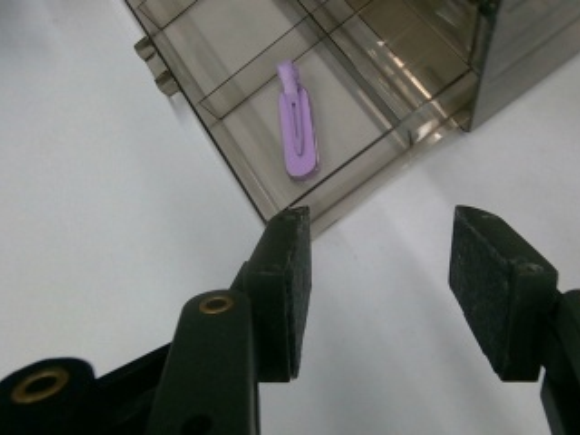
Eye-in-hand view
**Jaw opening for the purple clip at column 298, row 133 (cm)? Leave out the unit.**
1.3

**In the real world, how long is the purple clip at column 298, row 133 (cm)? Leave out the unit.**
5.5

